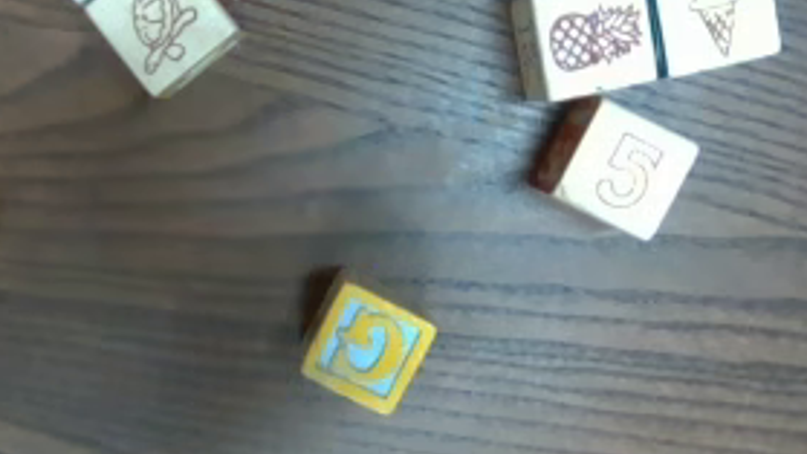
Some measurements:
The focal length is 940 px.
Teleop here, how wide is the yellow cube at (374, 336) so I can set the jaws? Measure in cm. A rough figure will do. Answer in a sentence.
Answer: My estimate is 3 centimeters.
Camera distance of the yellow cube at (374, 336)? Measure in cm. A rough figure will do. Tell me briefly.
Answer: Around 27 centimeters.
